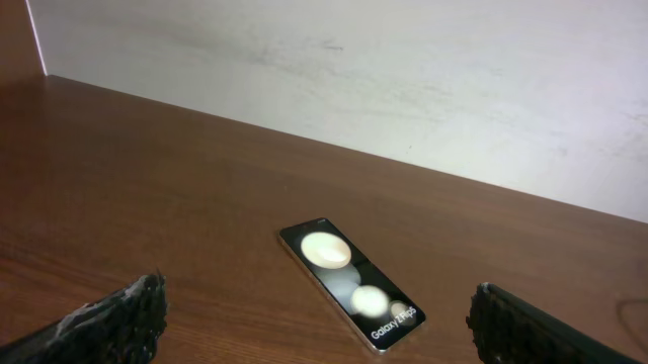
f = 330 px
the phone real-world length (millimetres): 162
